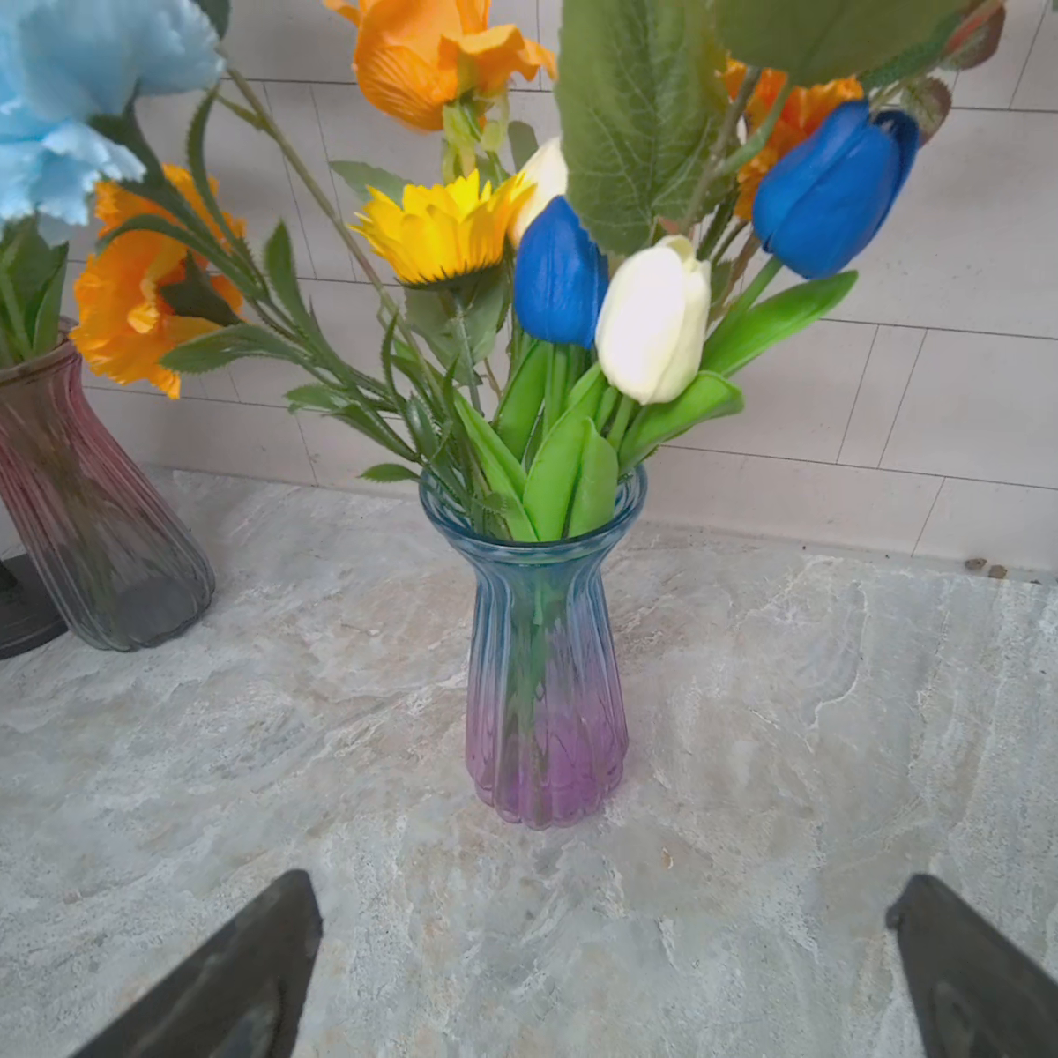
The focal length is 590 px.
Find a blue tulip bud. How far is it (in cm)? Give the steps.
Location: (832, 189)
Endpoints: (800, 145), (880, 225)
Apparent span = sqrt((880 - 800)**2 + (225 - 145)**2) = 113 px
Physical span ~ 3.0 cm
Distance = focal length * physical span / apparent span = 590 * 3.0 / 113 = 15.7 cm
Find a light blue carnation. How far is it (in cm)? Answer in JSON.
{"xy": [50, 63], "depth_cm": 13.2}
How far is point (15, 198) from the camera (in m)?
0.136
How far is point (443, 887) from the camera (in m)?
0.350
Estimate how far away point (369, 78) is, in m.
0.243
